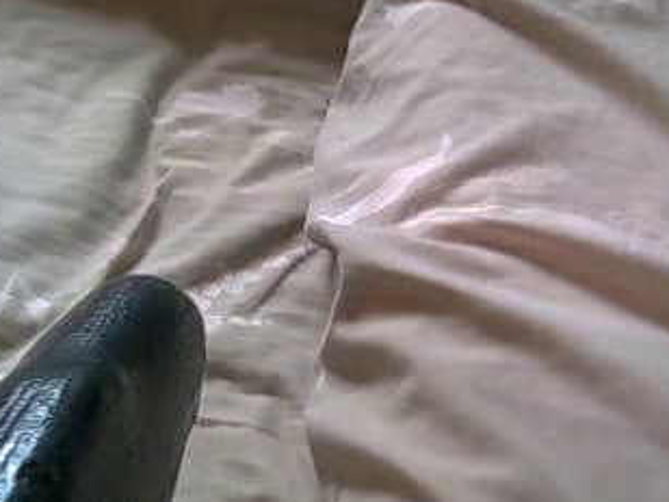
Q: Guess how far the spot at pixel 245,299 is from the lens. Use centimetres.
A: 45.2 cm
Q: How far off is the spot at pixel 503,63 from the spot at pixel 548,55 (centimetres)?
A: 2.6 cm
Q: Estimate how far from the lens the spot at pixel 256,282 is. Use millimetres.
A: 462 mm
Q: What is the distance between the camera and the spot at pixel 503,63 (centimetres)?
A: 44.5 cm
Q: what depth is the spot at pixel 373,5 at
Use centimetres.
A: 54.4 cm
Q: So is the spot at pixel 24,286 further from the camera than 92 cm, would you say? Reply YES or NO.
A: NO
